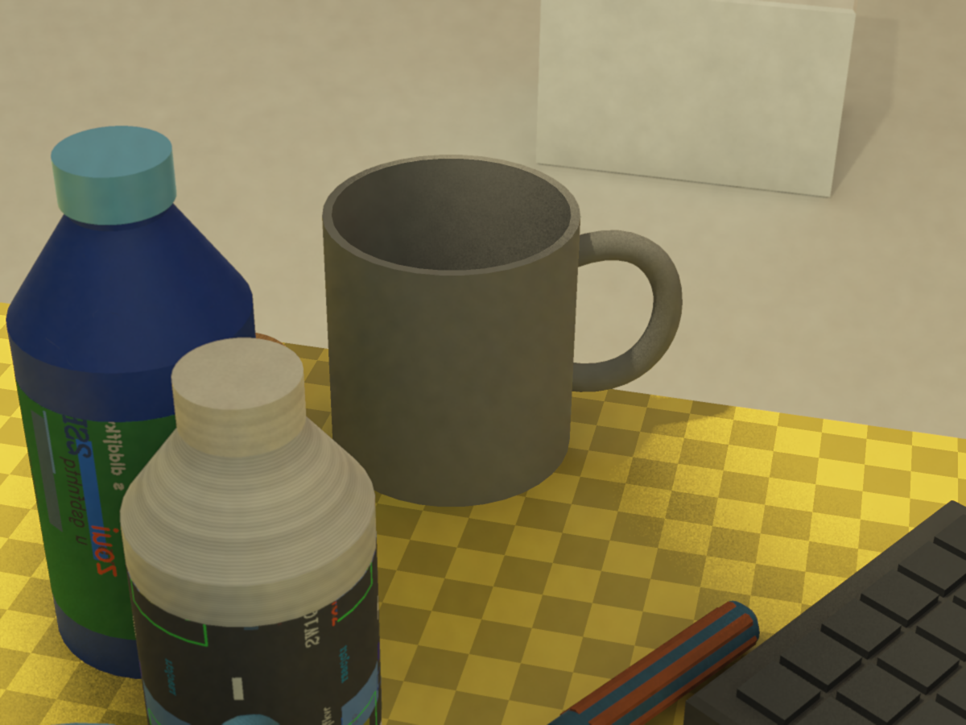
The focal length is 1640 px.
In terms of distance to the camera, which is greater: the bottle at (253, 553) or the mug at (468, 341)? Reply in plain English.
It's the mug.
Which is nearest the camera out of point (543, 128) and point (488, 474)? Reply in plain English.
The closer one is point (488, 474).
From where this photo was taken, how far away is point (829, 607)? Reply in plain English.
About 47.6cm from the camera.
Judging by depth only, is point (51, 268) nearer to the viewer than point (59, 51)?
Yes.
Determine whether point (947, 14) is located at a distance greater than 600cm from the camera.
No.
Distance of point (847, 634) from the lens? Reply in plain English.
46.2cm or so.
